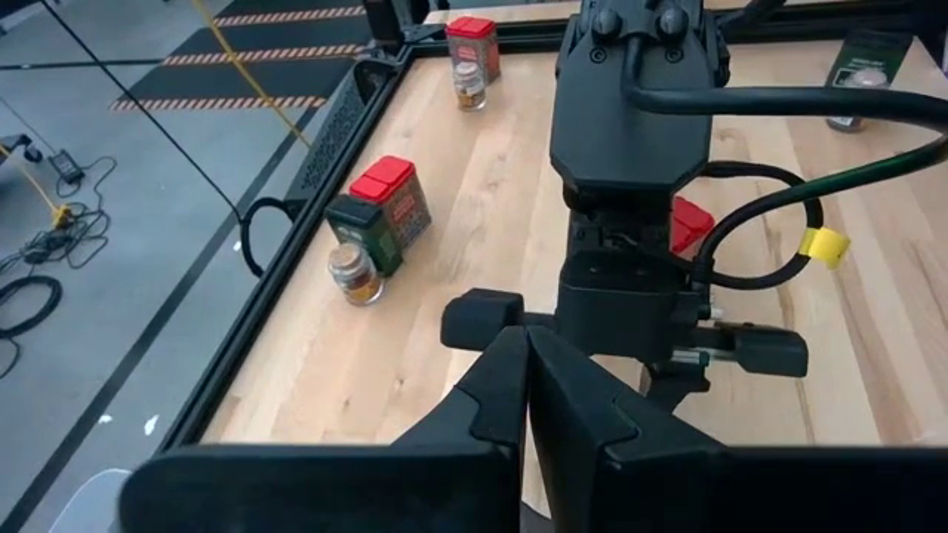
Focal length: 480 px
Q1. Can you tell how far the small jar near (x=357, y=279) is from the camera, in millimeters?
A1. 467

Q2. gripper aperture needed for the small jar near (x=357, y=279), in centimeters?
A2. 3.8

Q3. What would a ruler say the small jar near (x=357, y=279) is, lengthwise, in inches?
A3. 2.5

